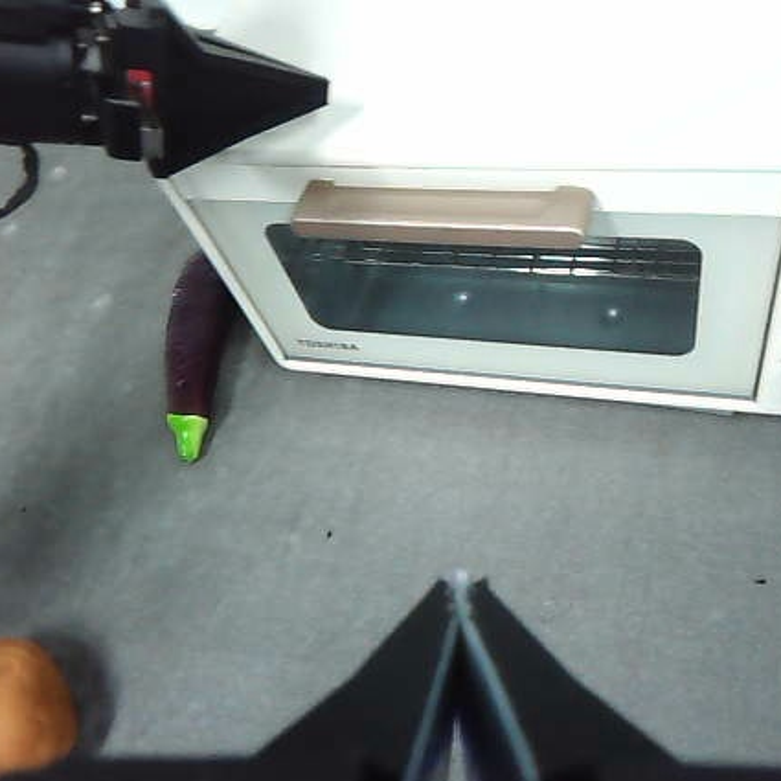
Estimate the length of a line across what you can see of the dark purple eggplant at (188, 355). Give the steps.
Actual size ≈ 3.5 cm
Endpoints: (166, 350), (219, 363)
Size in pixels = √((219 − 166)² + (363 − 350)²) = 55 px
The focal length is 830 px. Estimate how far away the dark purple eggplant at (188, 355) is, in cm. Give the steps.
Distance from the camera = focal length × actual size / size in pixels = 830 × 3.5 / 55 = 52.8 cm
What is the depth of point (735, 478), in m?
0.480
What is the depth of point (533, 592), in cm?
46.3
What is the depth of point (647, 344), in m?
0.445
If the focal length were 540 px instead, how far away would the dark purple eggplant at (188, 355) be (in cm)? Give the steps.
Distance from the camera = focal length × actual size / size in pixels = 540 × 3.5 / 55 = 34.4 cm
